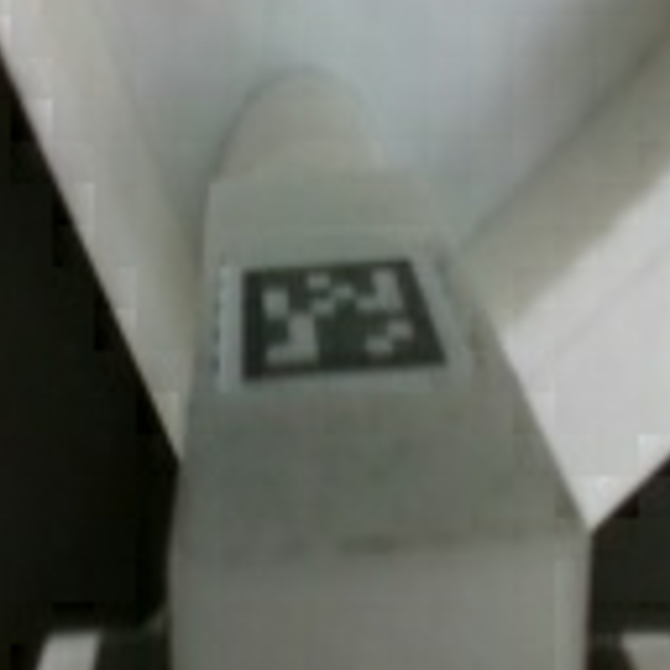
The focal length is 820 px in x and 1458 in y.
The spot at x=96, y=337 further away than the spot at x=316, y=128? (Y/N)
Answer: Y.
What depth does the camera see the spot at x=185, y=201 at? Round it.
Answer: 15 cm.
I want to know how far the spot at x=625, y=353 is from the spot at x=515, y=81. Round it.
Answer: 3 cm.
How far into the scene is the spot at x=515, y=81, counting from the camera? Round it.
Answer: 15 cm.
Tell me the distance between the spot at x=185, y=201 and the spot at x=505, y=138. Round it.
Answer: 6 cm.
